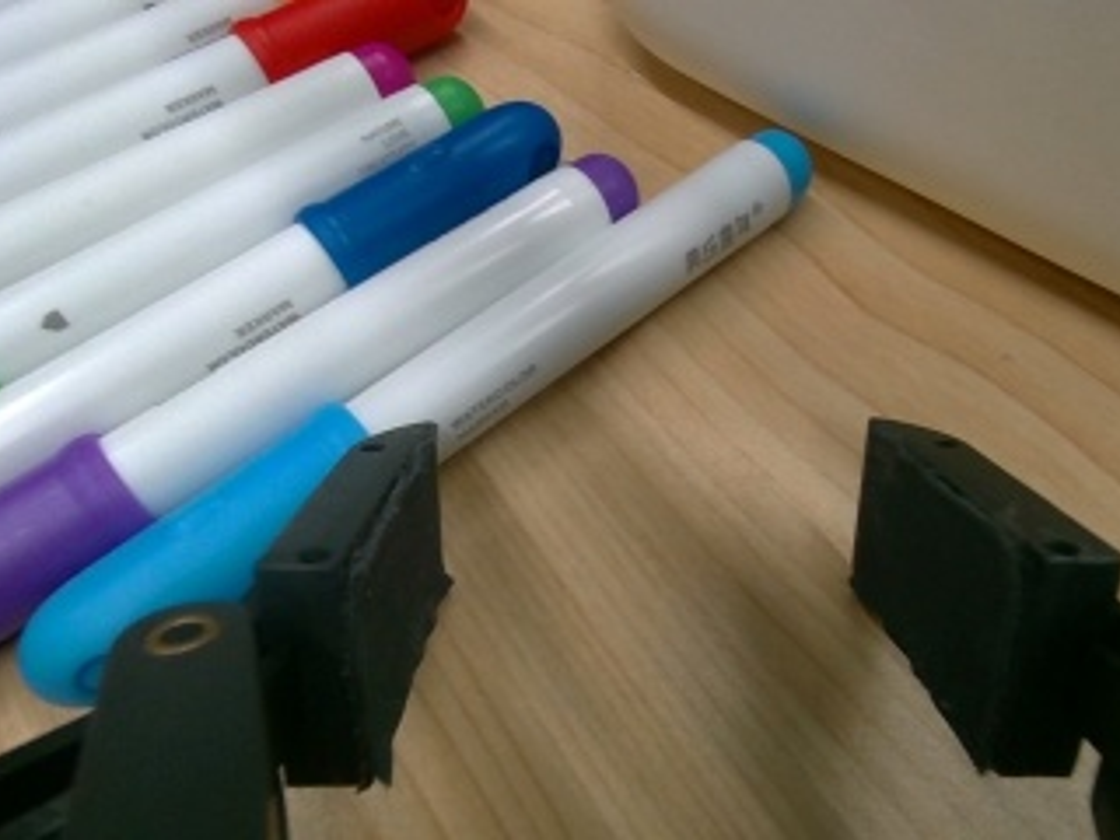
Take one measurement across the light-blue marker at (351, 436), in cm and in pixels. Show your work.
Actual span ≈ 13.2 cm
Opposite edges: (21, 662), (790, 137)
Span in the image = √((790 - 21)² + (662 - 137)²) = 931 px
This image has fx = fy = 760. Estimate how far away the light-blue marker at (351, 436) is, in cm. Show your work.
Depth = focal length × actual span / span in the image = 760 × 13.2 / 931 = 10.8 cm
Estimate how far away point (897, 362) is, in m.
0.125
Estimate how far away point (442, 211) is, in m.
0.122
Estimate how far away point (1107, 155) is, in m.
0.114
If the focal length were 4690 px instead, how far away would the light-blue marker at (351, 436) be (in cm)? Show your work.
Depth = focal length × actual span / span in the image = 4690 × 13.2 / 931 = 66.5 cm
